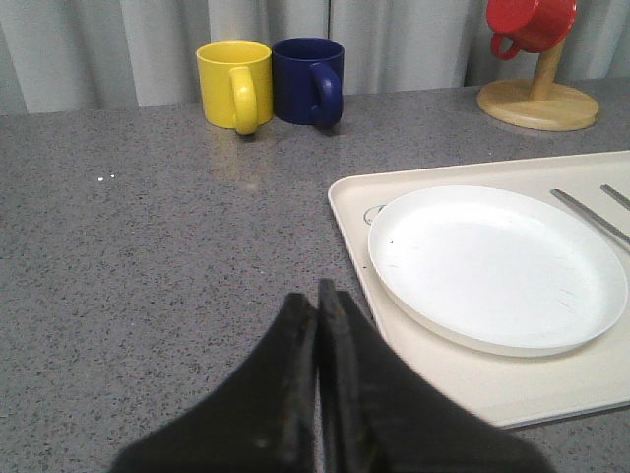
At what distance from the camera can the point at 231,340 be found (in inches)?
12.67

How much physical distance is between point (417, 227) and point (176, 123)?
34.0cm

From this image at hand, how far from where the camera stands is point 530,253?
39.2 centimetres

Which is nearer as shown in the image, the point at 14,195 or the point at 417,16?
the point at 14,195

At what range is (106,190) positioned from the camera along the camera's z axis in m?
0.473

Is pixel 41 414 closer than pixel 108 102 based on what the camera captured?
Yes

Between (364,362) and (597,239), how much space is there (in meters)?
0.367

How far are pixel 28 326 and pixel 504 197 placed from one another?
390 mm

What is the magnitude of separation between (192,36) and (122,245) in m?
0.343

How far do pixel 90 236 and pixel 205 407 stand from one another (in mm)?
390

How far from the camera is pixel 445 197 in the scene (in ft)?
1.445

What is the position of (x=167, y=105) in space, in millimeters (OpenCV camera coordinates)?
(-196, -144, 642)

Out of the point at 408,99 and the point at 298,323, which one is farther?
the point at 408,99

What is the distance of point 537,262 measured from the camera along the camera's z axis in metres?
0.383

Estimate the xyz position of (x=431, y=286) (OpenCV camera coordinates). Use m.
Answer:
(0.087, 0.054, 0.362)

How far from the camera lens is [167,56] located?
619mm

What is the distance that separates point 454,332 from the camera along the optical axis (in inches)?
12.28

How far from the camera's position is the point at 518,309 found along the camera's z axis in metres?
0.343

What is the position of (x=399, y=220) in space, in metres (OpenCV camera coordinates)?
(0.073, 0.005, 0.420)

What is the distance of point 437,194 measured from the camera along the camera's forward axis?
17.32 inches

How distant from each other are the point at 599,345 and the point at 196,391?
261mm

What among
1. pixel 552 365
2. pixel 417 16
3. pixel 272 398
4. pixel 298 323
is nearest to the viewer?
pixel 272 398

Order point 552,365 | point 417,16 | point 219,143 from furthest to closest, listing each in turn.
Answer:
1. point 417,16
2. point 219,143
3. point 552,365
